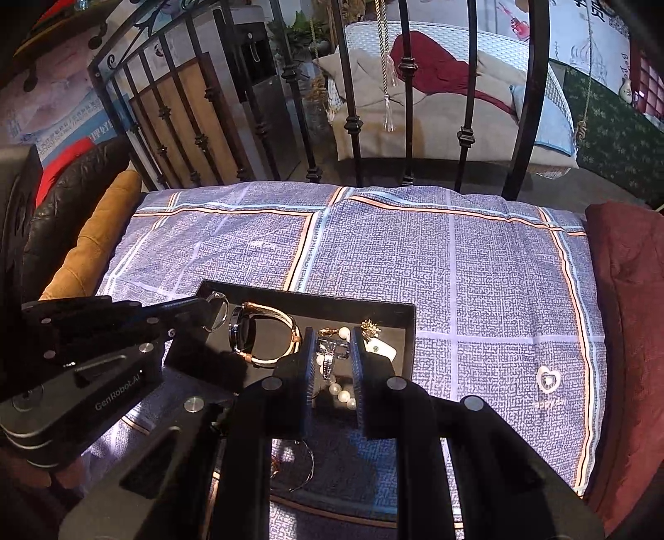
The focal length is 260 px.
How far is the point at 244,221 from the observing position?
0.327 m

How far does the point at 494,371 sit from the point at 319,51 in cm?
198.5

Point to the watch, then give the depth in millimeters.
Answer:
[249,337], 224 millimeters

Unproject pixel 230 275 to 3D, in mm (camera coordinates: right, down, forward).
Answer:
(-114, 8, 277)

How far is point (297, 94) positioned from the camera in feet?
1.423

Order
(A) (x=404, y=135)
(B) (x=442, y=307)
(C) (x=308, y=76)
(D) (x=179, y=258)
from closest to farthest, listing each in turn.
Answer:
(B) (x=442, y=307)
(D) (x=179, y=258)
(A) (x=404, y=135)
(C) (x=308, y=76)

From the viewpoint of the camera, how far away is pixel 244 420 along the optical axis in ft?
0.202

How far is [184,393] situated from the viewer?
0.637 feet

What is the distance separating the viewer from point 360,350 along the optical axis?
0.105 m

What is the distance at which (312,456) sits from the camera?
0.157 metres

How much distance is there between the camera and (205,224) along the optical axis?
0.339m

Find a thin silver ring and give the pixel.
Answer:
[217, 310]

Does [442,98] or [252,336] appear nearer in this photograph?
[252,336]

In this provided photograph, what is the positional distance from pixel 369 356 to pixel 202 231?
1.052 feet

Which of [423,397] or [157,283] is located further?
[157,283]

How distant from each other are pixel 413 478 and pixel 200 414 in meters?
0.063

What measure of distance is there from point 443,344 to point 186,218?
0.387m

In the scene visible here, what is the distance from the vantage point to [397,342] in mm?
207

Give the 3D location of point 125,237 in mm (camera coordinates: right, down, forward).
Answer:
(-399, -60, 374)
